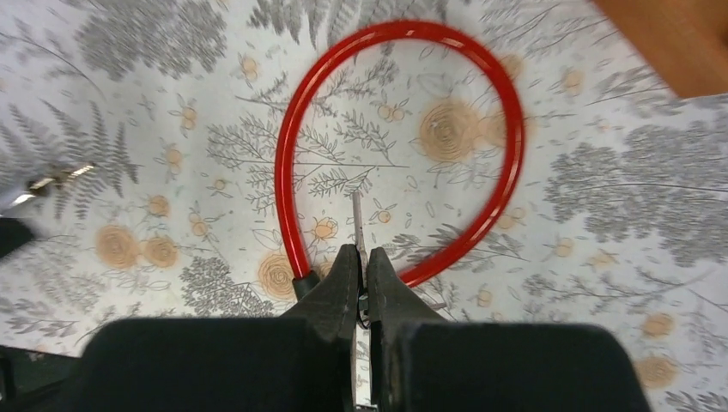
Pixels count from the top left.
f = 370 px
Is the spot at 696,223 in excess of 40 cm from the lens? No
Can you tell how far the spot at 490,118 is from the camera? About 26.0 cm
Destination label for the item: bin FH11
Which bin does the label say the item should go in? Bin FH11
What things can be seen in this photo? A curved red tube with a black end, a plant-patterned cloth, a brown object in the top right corner, a blurry shiny object on the left, and black gripper fingers.
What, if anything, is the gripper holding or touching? Unclear
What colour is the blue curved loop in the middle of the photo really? Red
